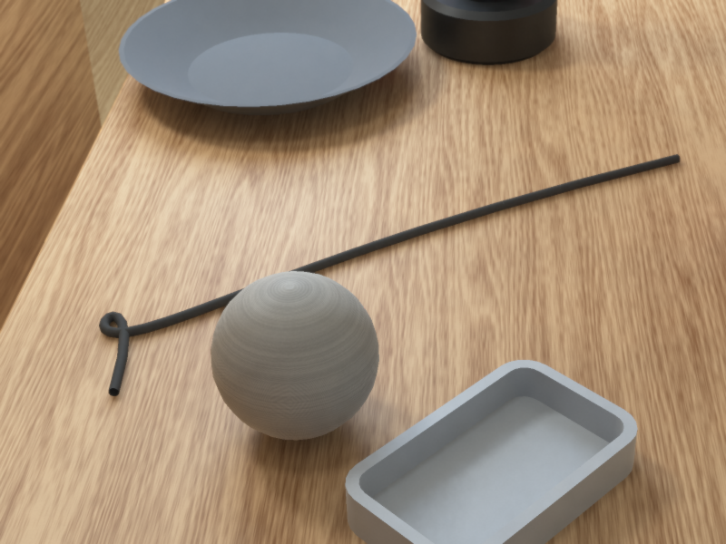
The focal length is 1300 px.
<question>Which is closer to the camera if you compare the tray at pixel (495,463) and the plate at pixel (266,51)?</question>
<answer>The tray sits closer.</answer>
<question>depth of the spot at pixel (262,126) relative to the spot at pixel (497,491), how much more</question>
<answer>Roughly 24.9 cm.</answer>
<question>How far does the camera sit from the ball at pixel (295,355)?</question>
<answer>48.1 cm from the camera.</answer>
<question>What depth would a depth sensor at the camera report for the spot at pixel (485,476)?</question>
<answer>Roughly 49.8 cm from the viewpoint.</answer>
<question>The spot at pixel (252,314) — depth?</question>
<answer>Looks like 48.9 cm.</answer>
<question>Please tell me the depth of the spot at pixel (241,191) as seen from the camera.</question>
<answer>Close to 68.2 cm.</answer>
